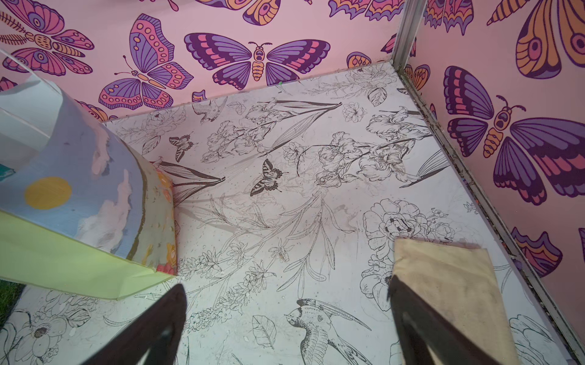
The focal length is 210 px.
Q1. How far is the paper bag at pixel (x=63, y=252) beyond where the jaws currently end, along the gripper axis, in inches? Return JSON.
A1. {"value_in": 4.2}

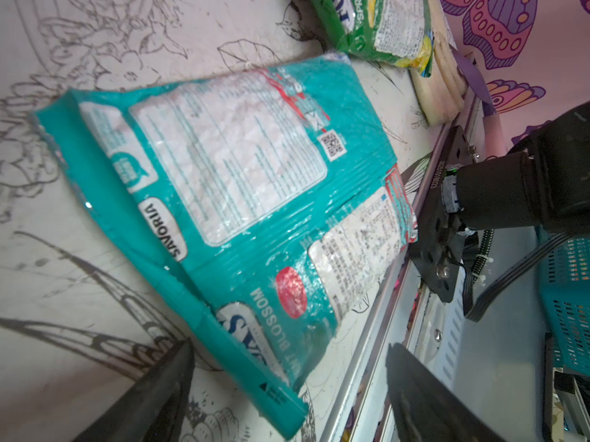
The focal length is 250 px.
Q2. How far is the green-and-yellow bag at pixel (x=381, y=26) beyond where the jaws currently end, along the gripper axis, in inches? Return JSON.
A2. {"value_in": 5.4}

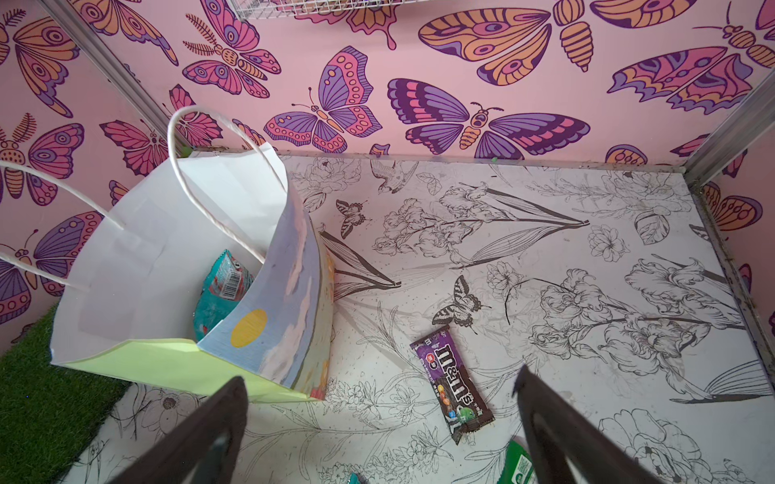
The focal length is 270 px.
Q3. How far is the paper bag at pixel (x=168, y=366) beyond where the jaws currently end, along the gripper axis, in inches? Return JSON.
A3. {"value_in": 3.3}

